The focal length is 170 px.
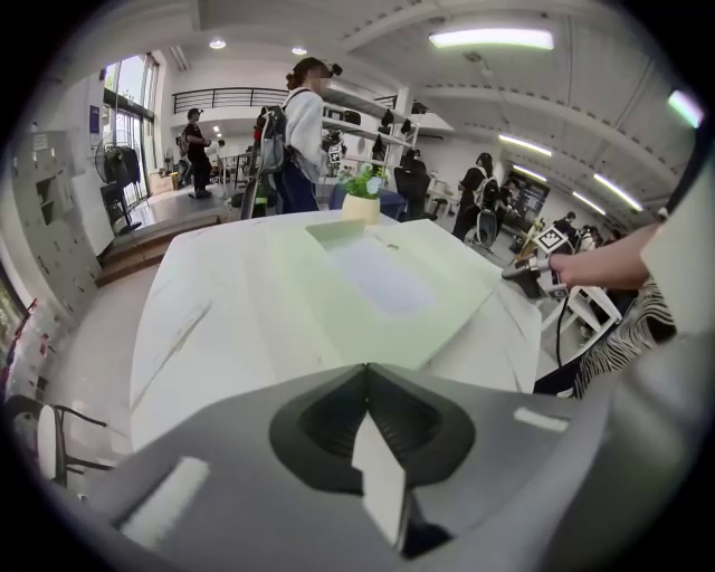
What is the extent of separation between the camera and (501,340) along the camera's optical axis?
22.3 centimetres

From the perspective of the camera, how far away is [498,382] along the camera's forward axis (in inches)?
6.50

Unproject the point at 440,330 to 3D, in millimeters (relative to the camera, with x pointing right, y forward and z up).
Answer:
(77, 152, -46)

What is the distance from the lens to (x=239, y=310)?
196mm

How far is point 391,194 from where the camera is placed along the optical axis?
188.5 centimetres

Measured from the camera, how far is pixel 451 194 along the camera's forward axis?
277.7cm

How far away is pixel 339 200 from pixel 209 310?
2109 millimetres

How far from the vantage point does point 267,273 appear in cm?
26.5

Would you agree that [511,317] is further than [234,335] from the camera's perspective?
Yes

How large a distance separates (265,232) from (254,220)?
11.2 cm

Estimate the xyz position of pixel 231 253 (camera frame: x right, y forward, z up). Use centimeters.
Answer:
(-26.8, 29.2, 6.2)

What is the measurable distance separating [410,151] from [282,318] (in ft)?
11.053

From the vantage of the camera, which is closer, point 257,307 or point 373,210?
point 257,307

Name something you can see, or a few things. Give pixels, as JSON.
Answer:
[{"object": "folder", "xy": [380, 284]}]

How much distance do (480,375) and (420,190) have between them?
2084 mm

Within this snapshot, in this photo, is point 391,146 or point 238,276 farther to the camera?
point 391,146

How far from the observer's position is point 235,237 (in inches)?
13.53

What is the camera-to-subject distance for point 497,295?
0.328 m
